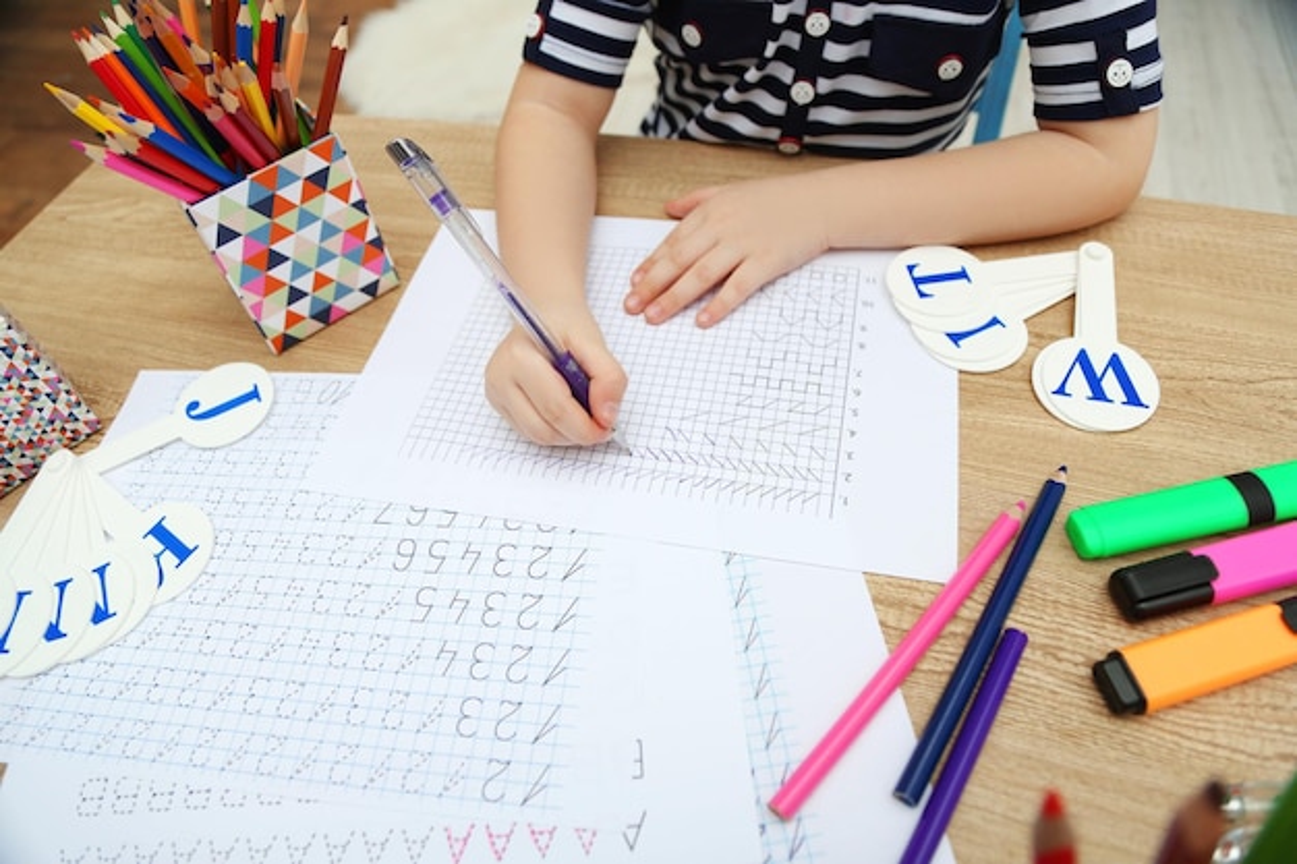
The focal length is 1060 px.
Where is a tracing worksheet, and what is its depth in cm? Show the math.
Position in the image: (693, 417)
Edges: (357, 392), (954, 442)
Size in the image = √((954 - 357)² + (442 - 392)²) = 599 px
Actual size ≈ 28.4 cm
Depth = focal length · actual size / size in the image = 1060 · 28.4 / 599 = 50.3 cm
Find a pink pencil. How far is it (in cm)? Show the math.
Position in the image: (898, 668)
Edges: (777, 813), (1022, 506)
Size in the image = √((1022 - 777)² + (813 - 506)²) = 393 px
Actual size ≈ 15.2 cm
Depth = focal length · actual size / size in the image = 1060 · 15.2 / 393 = 41.0 cm
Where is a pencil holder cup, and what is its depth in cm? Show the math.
Position in the image: (297, 243)
Edges: (270, 164), (326, 326)
Size in the image = √((326 - 270)² + (326 - 164)²) = 171 px
Actual size ≈ 8.6 cm
Depth = focal length · actual size / size in the image = 1060 · 8.6 / 171 = 53.3 cm
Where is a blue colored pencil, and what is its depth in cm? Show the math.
Position in the image: (981, 647)
Edges: (902, 800), (1063, 469)
Size in the image = √((1063 - 902)² + (800 - 469)²) = 368 px
Actual size ≈ 14.3 cm
Depth = focal length · actual size / size in the image = 1060 · 14.3 / 368 = 41.2 cm
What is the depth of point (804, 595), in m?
0.441
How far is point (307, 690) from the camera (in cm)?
43.6
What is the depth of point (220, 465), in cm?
51.3
